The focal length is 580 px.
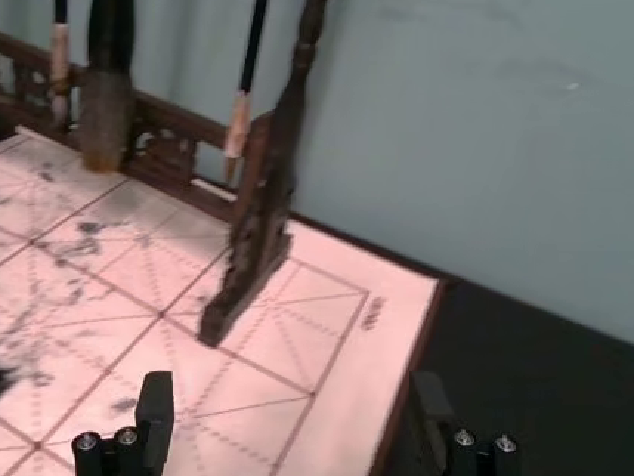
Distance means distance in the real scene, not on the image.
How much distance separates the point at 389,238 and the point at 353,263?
0.163 feet

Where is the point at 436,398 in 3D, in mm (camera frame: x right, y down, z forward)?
(31, 42, 158)

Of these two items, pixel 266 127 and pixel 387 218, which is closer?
pixel 266 127

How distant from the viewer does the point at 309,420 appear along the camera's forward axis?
12.22 inches

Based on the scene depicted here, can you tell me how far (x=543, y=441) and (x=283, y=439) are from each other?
0.483 ft

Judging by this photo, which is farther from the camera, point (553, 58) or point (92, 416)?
point (553, 58)

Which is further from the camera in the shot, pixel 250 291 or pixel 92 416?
pixel 250 291

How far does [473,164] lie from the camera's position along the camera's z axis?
16.32 inches

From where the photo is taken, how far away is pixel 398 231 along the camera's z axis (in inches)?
18.02

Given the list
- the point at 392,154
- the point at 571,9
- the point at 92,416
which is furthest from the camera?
the point at 392,154

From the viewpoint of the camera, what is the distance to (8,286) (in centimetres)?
32.7

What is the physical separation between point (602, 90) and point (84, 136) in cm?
31.2

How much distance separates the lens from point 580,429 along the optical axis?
351 mm

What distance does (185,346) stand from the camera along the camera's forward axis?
0.327 metres

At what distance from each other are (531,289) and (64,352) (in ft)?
1.079

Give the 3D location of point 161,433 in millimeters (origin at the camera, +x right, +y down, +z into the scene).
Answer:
(-38, 48, 143)

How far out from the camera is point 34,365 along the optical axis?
0.292 meters

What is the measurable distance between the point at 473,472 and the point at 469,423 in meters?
0.209

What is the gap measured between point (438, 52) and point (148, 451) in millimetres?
324

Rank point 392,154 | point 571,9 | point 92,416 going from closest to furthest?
point 92,416, point 571,9, point 392,154

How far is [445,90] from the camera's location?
1.293ft

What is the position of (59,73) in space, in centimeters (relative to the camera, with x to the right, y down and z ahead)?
(-15.2, -9.7, 32.7)

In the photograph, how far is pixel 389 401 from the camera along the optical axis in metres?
0.334
